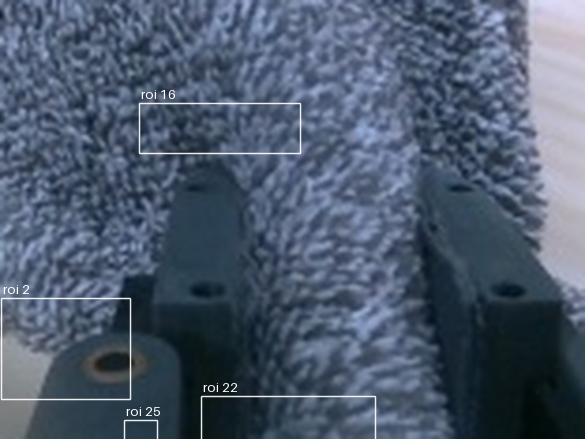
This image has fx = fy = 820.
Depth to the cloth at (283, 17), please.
approximately 9.7 centimetres
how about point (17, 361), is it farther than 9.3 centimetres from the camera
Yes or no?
yes
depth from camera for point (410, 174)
approximately 9.2 centimetres
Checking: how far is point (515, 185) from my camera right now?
approximately 12.4 centimetres
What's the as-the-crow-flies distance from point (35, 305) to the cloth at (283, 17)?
approximately 5.1 centimetres
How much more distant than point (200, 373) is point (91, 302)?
approximately 3.4 centimetres
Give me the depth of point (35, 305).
approximately 11.0 centimetres
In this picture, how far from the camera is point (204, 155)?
approximately 10.0 centimetres
